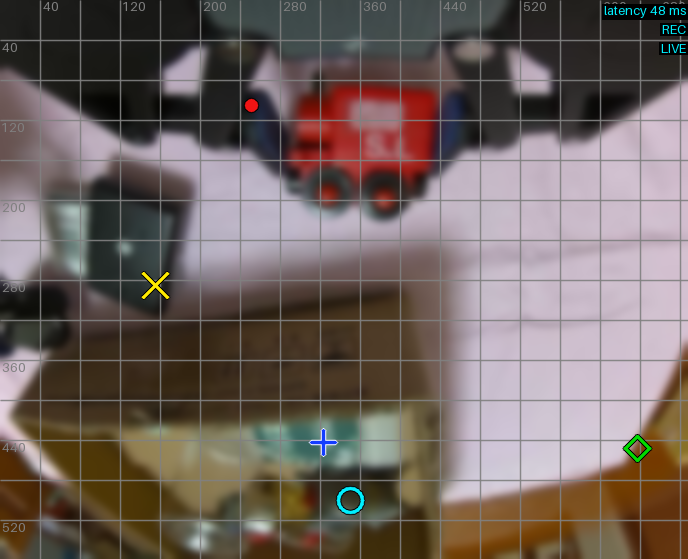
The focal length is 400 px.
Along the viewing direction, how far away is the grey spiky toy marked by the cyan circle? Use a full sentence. The depth of the grey spiky toy marked by the cyan circle is 231 millimeters.
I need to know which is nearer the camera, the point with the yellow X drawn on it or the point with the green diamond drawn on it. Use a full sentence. Looking at the point with the yellow X drawn on it and the point with the green diamond drawn on it, the camera sits closer to the point with the yellow X drawn on it.
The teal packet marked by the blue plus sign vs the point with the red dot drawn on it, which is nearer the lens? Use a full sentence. Of the teal packet marked by the blue plus sign and the point with the red dot drawn on it, the shallower in depth is the point with the red dot drawn on it.
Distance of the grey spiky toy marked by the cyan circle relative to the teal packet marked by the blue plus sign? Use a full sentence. The real-world distance between the teal packet marked by the blue plus sign and the grey spiky toy marked by the cyan circle is approximately 76 millimeters.
